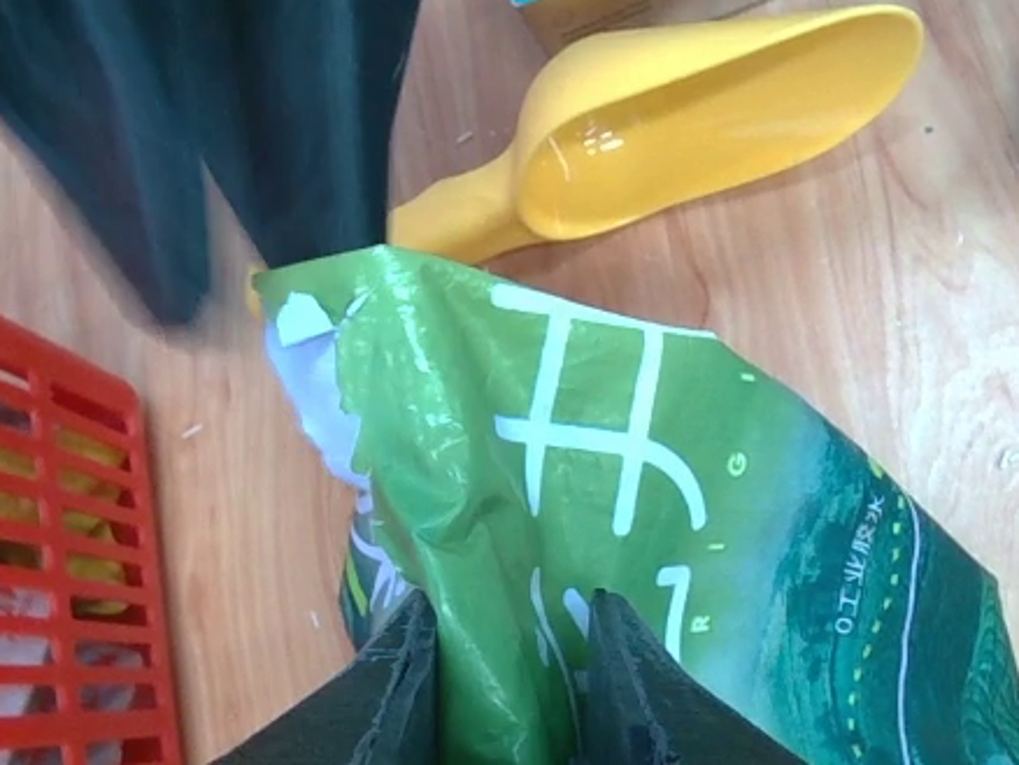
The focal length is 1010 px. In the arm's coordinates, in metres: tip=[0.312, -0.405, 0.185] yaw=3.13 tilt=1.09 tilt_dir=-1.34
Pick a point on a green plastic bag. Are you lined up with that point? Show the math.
Green plastic bag: pixel (573, 456)
Spot straight below the gripper: (748, 632)
Offset right in the picture ≈ 0.015 m, after correcting for the viewing angle (in raw pixels, the point is left of the landing spot)
Offset up in the picture ≈ 0.020 m
Picture right, in the arm's axes = (cos(yaw), sin(yaw)) = (cos(3.13), sin(3.13)) = (-1.000, 0.012)
Picture up, in the arm's axes = (-sin(yaw), cos(yaw)) = (-0.012, -1.000)
Move = offset right * picture right + offset up * picture up = 0.015 * (-1.000, 0.012) + 0.020 * (-0.012, -1.000) = (-0.015, -0.020) m
Goal = tip + move = (0.312, -0.405) + (-0.015, -0.020) = (0.297, -0.425) m
Distance to move = sqrt((-0.015)^2 + (-0.020)^2) = 0.025 m
Lined up (within 0.02 m)? 0.025 >= 0.02, so no
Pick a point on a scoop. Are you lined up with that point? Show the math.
Scoop: pixel (678, 112)
Spot straight below the gripper: (748, 632)
Offset right in the picture ≈ -0.009 m
Offset up in the picture ≈ 0.148 m
Picture right, in the arm's axes = (cos(yaw), sin(yaw)) = (cos(3.13), sin(3.13)) = (-1.000, 0.012)
Picture up, in the arm's axes = (-sin(yaw), cos(yaw)) = (-0.012, -1.000)
Move = offset right * picture right + offset up * picture up = -0.009 * (-1.000, 0.012) + 0.148 * (-0.012, -1.000) = (0.007, -0.148) m
Goal = tip + move = (0.312, -0.405) + (0.007, -0.148) = (0.319, -0.553) m
Distance to move = sqrt(0.007^2 + (-0.148)^2) = 0.148 m
Lined up (within 0.02 m)? 0.148 >= 0.02, so no
